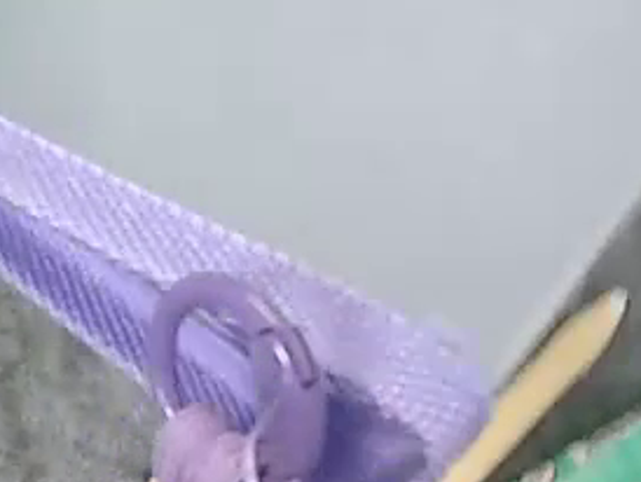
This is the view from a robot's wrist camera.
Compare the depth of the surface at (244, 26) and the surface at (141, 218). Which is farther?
Out of the surface at (244, 26) and the surface at (141, 218), the one further from the camera is the surface at (244, 26).

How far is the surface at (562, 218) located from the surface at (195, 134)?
Straight-line distance, the surface at (562, 218) to the surface at (195, 134): 3.8 inches.

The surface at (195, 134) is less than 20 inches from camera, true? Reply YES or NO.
YES.

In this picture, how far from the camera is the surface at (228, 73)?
From the look of it, the surface at (228, 73) is 9.9 inches from the camera.

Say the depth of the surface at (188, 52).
Looking through the camera, the surface at (188, 52) is about 9.8 inches away.

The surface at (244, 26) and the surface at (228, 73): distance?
A string stretched from the surface at (244, 26) to the surface at (228, 73) would measure 0.6 inches.

